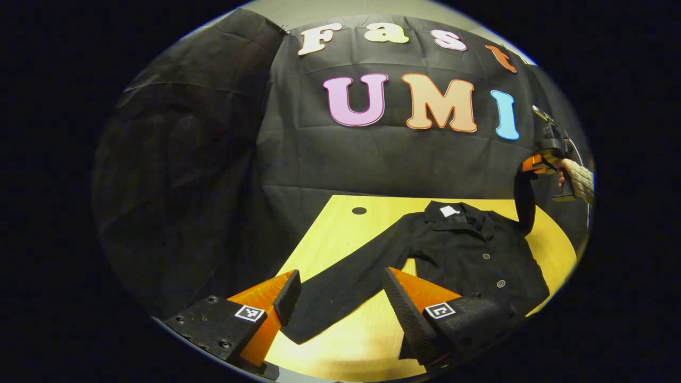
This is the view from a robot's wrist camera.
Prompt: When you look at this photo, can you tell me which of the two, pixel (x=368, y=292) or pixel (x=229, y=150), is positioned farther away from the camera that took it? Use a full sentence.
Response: Comparing how far pixel (x=368, y=292) and pixel (x=229, y=150) are from the camera, the farther is pixel (x=229, y=150).

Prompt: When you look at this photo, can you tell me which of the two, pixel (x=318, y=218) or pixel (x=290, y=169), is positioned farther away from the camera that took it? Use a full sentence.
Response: Comparing how far pixel (x=318, y=218) and pixel (x=290, y=169) are from the camera, the farther is pixel (x=290, y=169).

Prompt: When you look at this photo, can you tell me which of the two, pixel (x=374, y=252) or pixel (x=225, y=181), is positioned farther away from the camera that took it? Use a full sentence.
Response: Comparing how far pixel (x=374, y=252) and pixel (x=225, y=181) are from the camera, the farther is pixel (x=225, y=181).

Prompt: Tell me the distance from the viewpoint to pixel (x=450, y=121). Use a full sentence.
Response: Along the camera's viewing axis, pixel (x=450, y=121) is 55.5 cm out.

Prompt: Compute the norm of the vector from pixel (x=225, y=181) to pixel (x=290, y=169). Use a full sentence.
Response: Measured in 3D, the distance from pixel (x=225, y=181) to pixel (x=290, y=169) is 35.8 cm.

